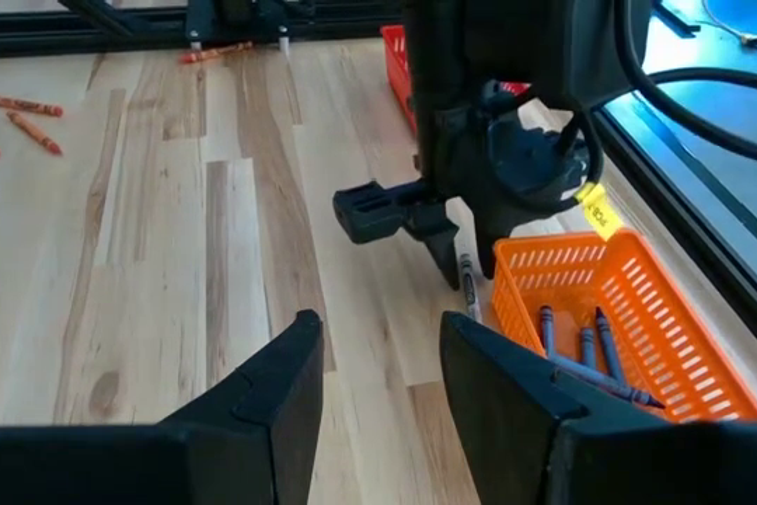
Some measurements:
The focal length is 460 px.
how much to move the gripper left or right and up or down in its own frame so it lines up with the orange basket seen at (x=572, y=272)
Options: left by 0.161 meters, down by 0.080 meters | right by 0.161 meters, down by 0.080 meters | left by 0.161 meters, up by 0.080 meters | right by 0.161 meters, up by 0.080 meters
right by 0.161 meters, down by 0.080 meters
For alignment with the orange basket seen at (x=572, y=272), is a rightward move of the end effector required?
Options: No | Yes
Yes
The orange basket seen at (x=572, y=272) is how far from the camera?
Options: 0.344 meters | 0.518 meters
0.344 meters
